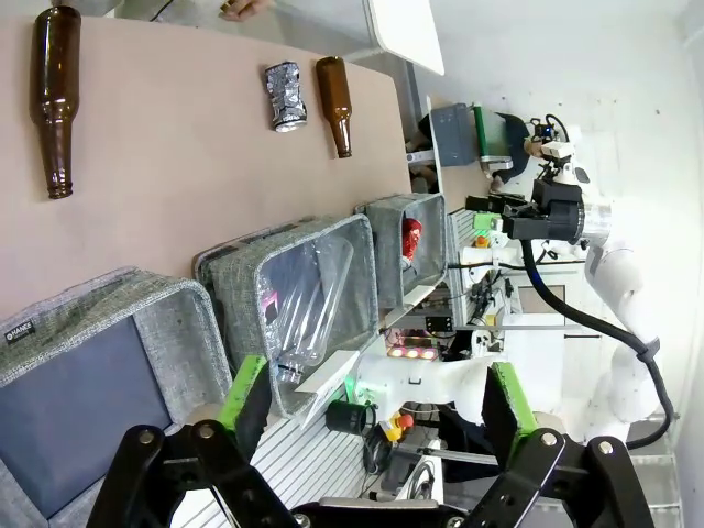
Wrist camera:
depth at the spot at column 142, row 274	0.39m
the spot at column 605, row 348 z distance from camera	2.76m
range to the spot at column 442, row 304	2.15m
